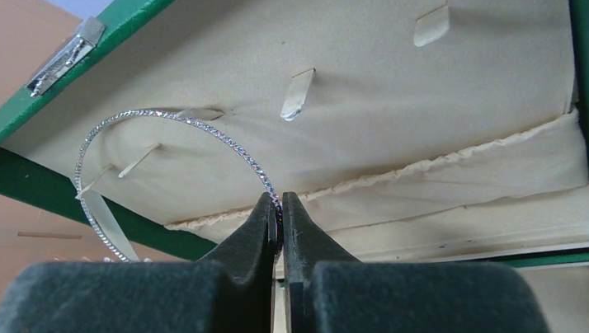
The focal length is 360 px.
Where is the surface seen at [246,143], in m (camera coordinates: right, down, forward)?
(-0.020, -0.010, 0.148)

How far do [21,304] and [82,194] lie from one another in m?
0.172

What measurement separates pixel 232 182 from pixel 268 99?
0.217 feet

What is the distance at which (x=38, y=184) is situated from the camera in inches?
6.93

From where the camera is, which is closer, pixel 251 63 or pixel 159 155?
pixel 251 63

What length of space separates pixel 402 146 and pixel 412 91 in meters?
0.031

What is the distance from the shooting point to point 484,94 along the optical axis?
0.116 metres

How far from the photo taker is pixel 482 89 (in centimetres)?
11.4

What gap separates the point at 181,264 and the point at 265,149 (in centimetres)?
11.8

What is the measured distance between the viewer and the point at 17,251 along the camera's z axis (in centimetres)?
24.3

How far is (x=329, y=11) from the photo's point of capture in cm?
9.4

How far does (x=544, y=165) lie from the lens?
0.142 meters

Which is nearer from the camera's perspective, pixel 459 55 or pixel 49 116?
pixel 459 55

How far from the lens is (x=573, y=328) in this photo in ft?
0.530

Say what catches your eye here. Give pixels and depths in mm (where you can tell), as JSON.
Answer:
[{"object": "chain", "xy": [175, 116]}, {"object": "small hooks", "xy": [296, 95], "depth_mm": 107}]

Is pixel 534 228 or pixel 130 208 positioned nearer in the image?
pixel 534 228

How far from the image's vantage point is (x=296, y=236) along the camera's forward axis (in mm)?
95

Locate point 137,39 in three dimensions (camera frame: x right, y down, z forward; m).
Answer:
(-0.047, -0.038, 0.105)
